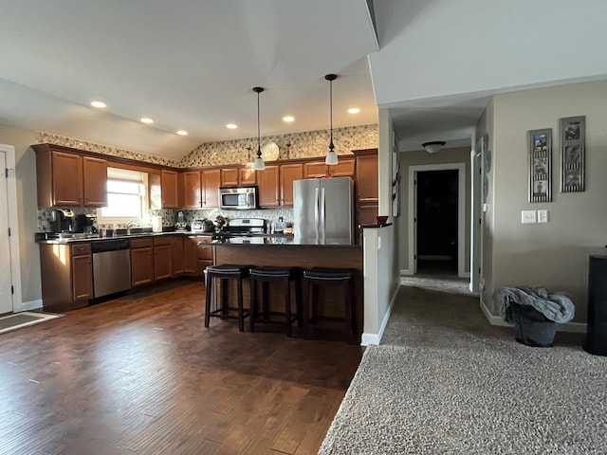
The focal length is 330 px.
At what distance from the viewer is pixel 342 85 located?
3.81m

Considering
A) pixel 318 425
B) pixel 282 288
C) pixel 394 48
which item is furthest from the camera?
pixel 282 288

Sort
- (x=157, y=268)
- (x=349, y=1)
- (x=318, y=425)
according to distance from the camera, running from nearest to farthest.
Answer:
(x=318, y=425), (x=349, y=1), (x=157, y=268)

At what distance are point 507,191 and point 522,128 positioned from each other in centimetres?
63

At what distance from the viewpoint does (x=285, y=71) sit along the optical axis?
334 centimetres

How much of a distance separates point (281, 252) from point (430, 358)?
1.74m

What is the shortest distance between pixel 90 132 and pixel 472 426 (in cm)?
582

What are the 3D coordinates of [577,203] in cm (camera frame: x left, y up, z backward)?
(-259, 23, -316)

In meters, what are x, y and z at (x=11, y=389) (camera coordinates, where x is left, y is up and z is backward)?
(2.08, -1.15, -2.38)

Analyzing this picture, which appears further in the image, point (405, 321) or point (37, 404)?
point (405, 321)

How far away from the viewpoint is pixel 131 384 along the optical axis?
241 cm

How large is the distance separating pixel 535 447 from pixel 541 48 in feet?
9.79

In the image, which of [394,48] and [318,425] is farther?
[394,48]

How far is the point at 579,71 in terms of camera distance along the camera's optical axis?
2.97 meters

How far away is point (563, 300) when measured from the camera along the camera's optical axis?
2.79 meters

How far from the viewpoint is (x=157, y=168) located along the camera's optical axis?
243 inches

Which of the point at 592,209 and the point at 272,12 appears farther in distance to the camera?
the point at 592,209

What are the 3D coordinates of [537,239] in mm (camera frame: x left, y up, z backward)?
(-2299, -117, -3287)

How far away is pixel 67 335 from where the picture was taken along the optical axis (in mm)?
3465

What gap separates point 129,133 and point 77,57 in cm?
263

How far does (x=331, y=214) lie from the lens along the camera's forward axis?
510 cm

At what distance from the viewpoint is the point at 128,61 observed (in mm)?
3029

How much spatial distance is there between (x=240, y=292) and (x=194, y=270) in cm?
314
